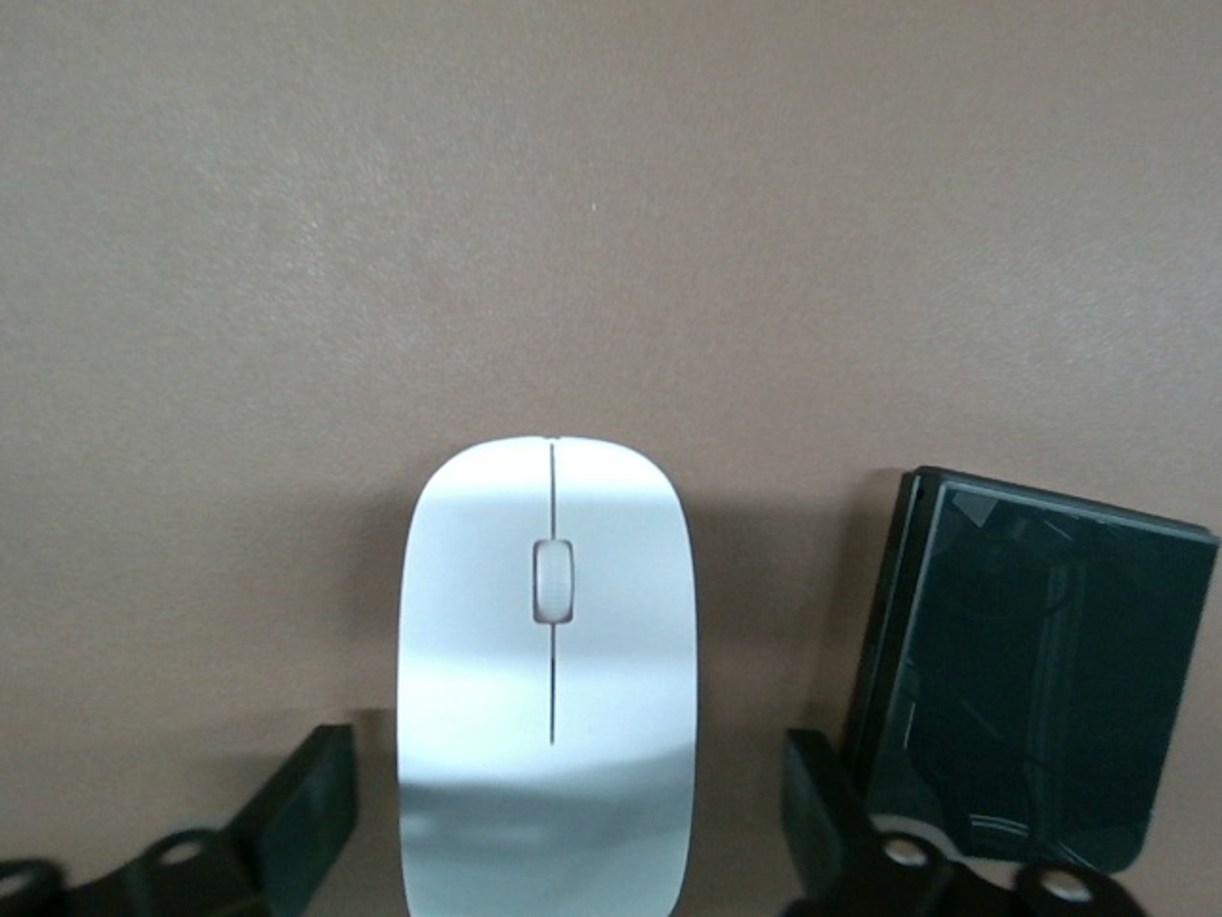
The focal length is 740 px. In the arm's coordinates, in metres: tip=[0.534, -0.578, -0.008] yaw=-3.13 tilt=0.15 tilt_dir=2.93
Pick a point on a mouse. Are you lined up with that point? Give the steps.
Mouse: pixel (548, 669)
Going straight down, the gripper lands at: (570, 746)
Offset right in the picture ≈ -0.005 m
Offset up in the picture ≈ 0.025 m
Picture right, in the arm's axes = (cos(yaw), sin(yaw)) = (cos(-3.13), sin(-3.13)) = (-1.000, -0.012)
Picture up, in the arm's axes = (-sin(yaw), cos(yaw)) = (0.012, -1.000)
Move = offset right × picture right + offset up × picture up = -0.005 × (-1.000, -0.012) + 0.025 × (0.012, -1.000) = (0.005, -0.025) m
Target = tip + move = (0.534, -0.578) + (0.005, -0.025) = (0.539, -0.603) m
Distance to move = √(0.005² + (-0.025)²) = 0.025 m
Lined up (within 0.02 m)? 0.025 ≥ 0.02, so no
